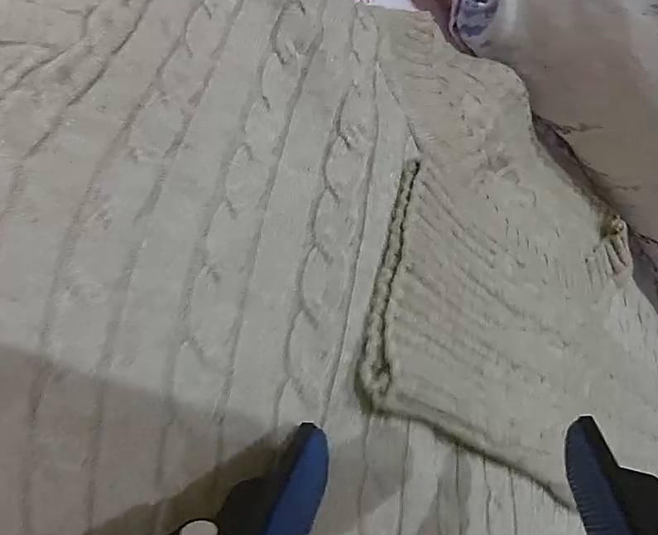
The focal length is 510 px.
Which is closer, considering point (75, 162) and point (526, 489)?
point (75, 162)

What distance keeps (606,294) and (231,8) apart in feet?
0.773

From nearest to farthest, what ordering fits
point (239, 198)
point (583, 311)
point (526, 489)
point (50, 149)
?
point (50, 149) < point (239, 198) < point (526, 489) < point (583, 311)

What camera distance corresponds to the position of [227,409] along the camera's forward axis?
0.111 meters

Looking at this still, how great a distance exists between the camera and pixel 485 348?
0.170m

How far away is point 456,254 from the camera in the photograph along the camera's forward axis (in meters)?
0.172

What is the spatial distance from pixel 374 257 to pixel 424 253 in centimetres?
2.2

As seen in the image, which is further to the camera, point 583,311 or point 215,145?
point 583,311

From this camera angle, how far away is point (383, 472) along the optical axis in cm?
12.9

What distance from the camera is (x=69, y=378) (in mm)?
93

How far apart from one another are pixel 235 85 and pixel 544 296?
153mm

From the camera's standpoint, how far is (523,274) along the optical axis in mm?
199

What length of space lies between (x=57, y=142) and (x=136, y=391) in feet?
0.188

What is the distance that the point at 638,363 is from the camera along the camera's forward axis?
0.261m

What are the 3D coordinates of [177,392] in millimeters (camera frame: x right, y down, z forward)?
(-34, 26, 106)

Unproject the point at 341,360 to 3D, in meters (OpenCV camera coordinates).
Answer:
(0.003, 0.024, 0.132)

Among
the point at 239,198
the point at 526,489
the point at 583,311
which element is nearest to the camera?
the point at 239,198

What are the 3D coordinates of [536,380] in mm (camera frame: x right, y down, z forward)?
(81, 45, 186)

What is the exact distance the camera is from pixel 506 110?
0.207 m

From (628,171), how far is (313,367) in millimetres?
212

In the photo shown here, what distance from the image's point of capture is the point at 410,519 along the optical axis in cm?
12.9

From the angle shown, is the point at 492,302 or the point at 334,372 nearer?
the point at 334,372

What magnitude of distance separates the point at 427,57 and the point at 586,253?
0.138 metres
